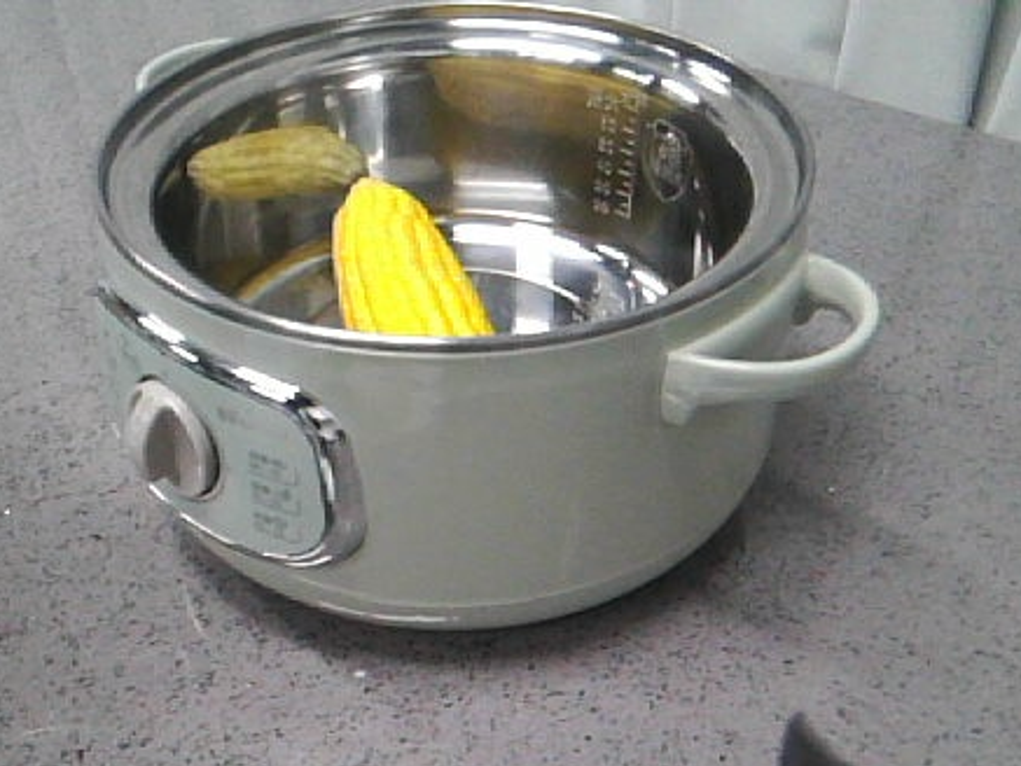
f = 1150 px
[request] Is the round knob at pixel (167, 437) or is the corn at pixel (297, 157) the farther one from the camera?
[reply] The corn
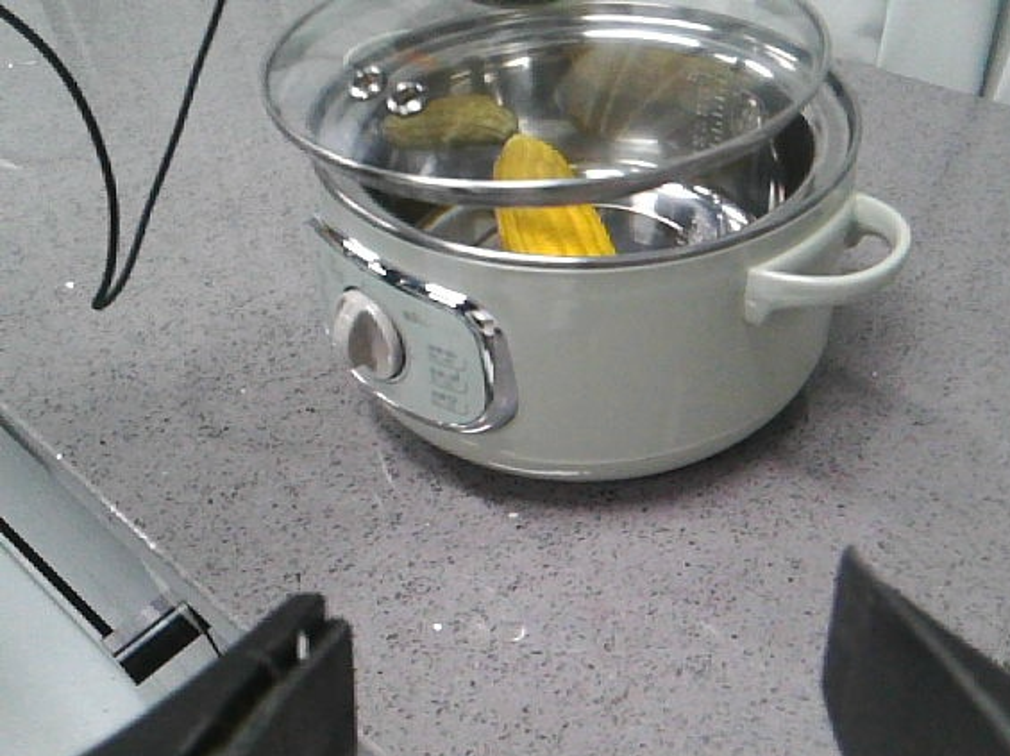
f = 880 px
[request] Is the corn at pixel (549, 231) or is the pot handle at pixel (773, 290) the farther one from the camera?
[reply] The corn
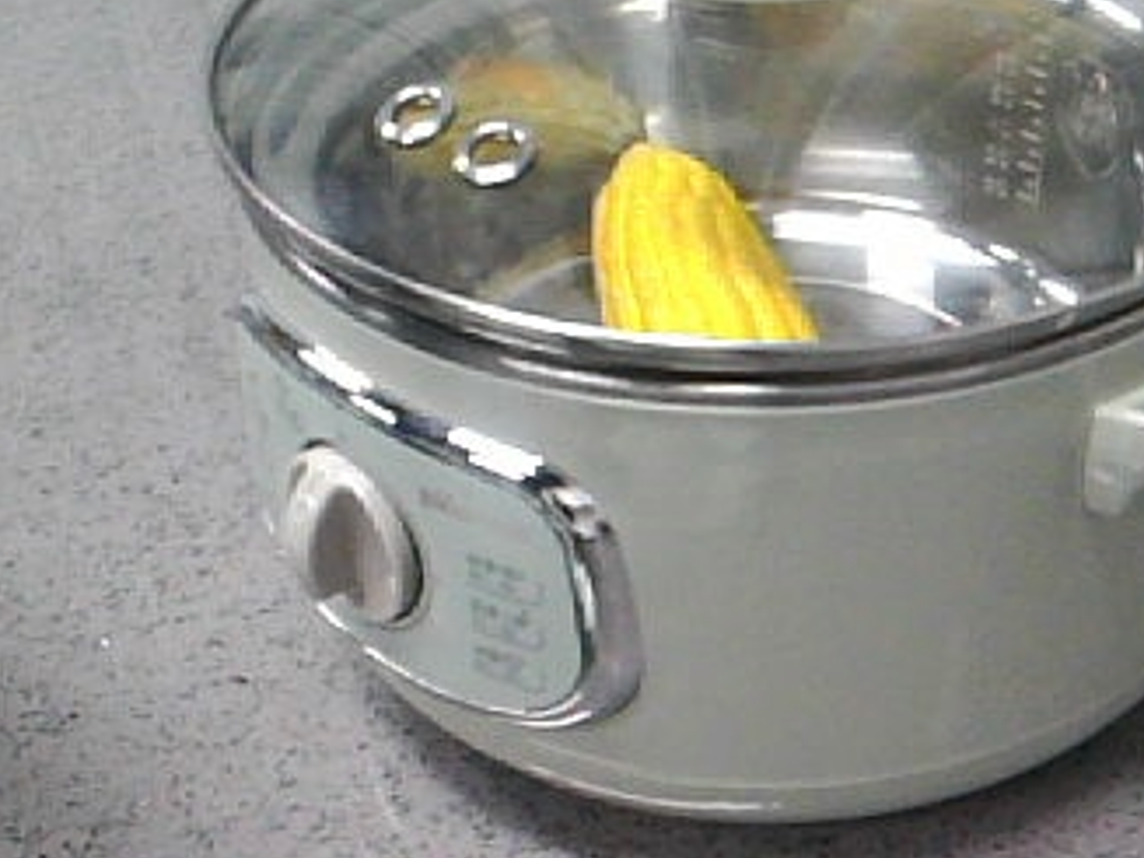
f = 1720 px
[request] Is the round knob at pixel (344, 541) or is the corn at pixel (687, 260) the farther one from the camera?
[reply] The corn
